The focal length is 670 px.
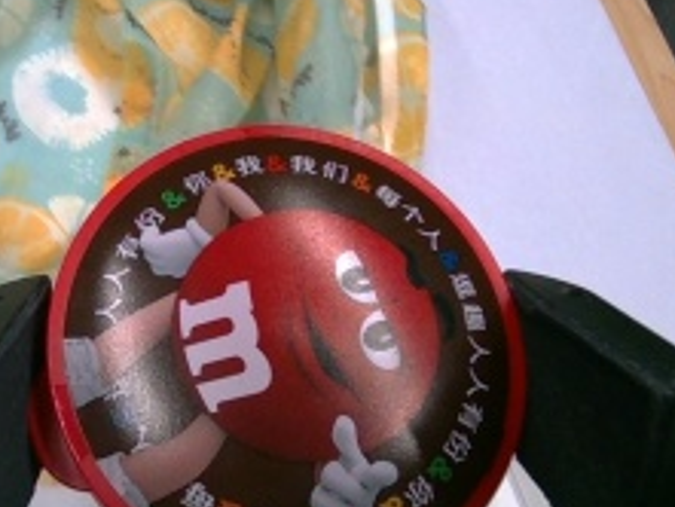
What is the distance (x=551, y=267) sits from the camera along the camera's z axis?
13.33 inches

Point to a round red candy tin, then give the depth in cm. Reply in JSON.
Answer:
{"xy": [285, 358], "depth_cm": 8.8}

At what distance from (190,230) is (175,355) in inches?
0.68

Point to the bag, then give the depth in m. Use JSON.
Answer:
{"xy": [13, 71], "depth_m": 0.249}

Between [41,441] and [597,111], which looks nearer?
[41,441]

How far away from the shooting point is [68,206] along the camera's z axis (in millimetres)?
248

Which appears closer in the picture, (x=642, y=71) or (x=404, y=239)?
(x=404, y=239)

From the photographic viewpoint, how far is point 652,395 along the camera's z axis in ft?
0.244

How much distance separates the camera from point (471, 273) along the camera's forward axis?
3.86 inches

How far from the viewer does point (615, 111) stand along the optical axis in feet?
1.274

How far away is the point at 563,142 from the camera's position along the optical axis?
0.367 meters

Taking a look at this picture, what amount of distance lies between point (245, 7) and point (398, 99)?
0.244ft

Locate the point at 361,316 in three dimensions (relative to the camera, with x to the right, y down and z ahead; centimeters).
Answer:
(0.3, 0.9, 9.3)

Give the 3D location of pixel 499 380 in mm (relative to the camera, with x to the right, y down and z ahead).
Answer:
(21, 17, 95)

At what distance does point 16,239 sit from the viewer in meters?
0.232

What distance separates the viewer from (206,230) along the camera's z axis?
0.090m

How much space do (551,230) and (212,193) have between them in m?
0.281

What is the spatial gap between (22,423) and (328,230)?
0.048 m

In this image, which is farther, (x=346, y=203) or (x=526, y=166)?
(x=526, y=166)
